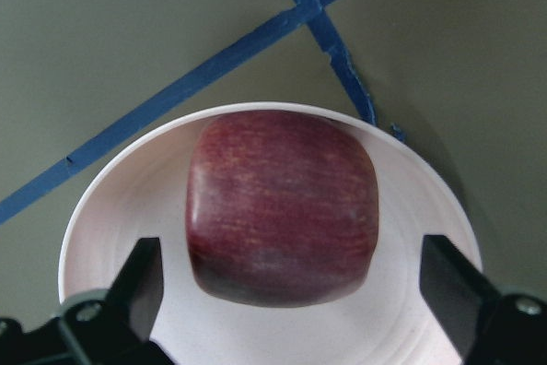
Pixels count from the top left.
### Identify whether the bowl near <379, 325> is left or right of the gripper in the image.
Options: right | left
right

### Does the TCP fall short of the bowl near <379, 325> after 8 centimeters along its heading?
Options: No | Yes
No

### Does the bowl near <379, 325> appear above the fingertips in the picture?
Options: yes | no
no

